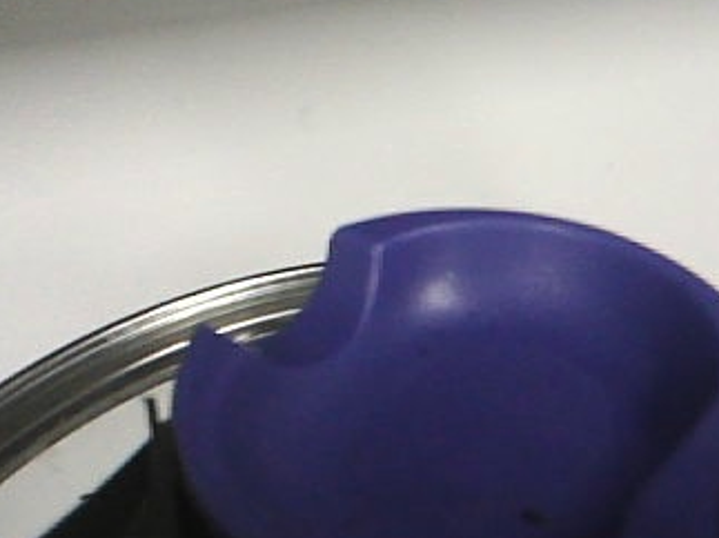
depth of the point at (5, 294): 32.4 cm
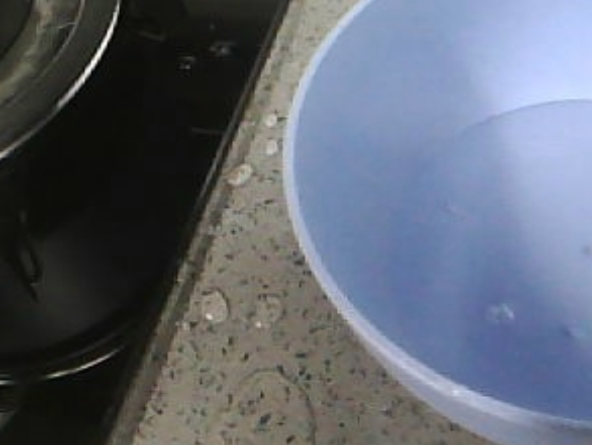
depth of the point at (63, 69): 35.4 cm
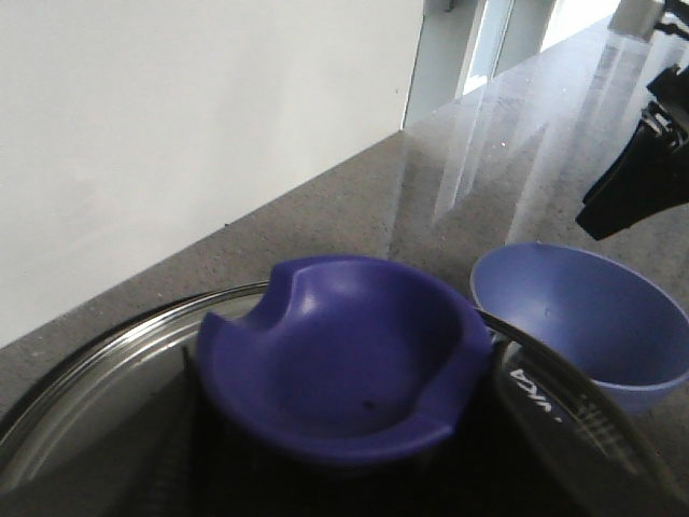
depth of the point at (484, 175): 67.2 cm
